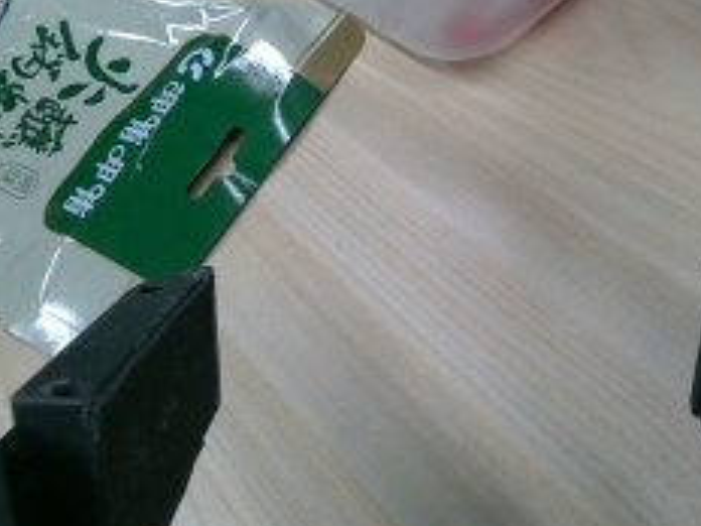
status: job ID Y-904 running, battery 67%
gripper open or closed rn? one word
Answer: Open
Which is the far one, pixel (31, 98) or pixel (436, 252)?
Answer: pixel (31, 98)
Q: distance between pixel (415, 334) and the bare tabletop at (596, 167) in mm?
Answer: 63
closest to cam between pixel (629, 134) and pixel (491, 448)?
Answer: pixel (491, 448)
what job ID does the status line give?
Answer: Job ID Y-904
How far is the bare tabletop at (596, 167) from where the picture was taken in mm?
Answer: 162
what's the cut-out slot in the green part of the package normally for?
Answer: It's for hanging the package on a display hook.
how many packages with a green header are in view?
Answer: There is one package with a green header.
